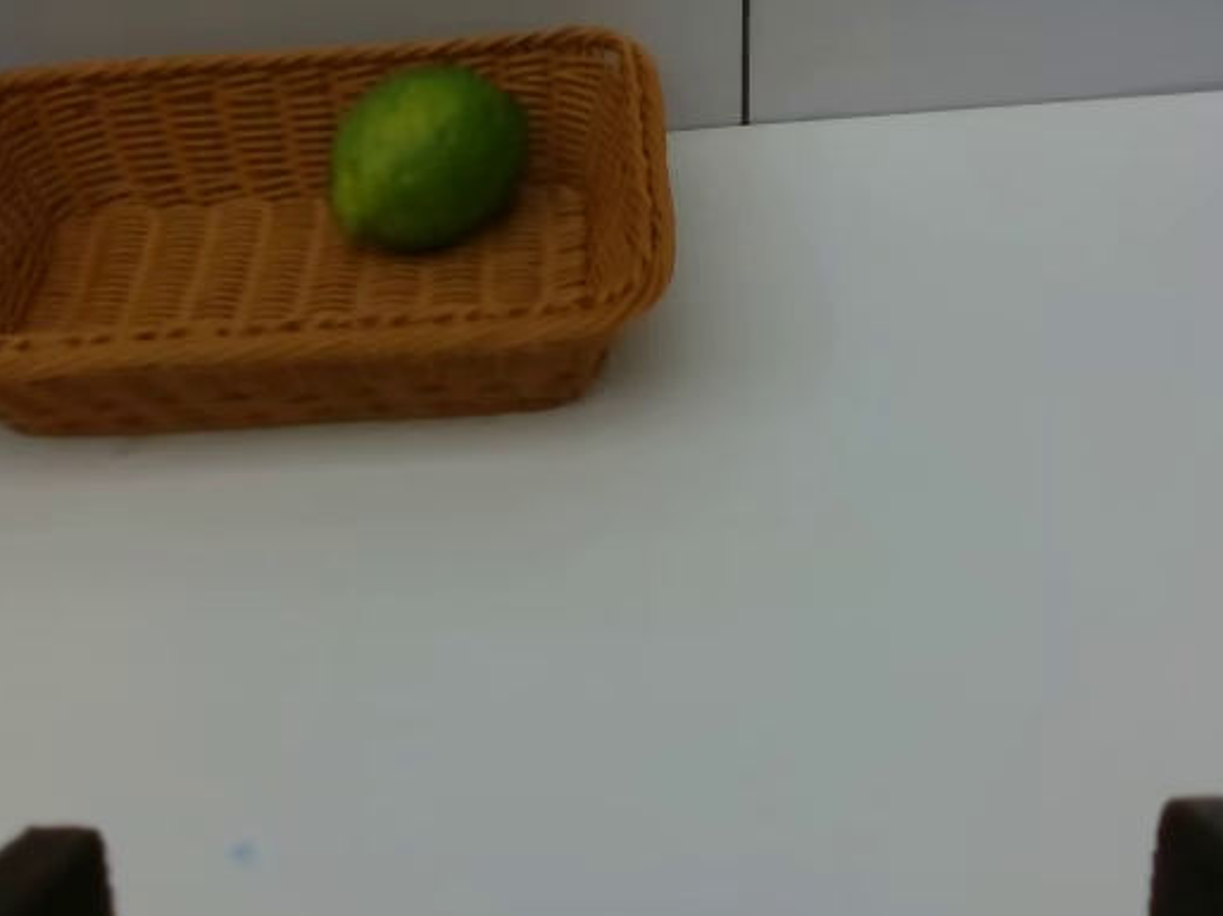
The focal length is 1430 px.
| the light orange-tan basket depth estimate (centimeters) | 63.1 |
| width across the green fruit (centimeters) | 7.9 |
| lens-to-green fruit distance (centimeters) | 57.4 |
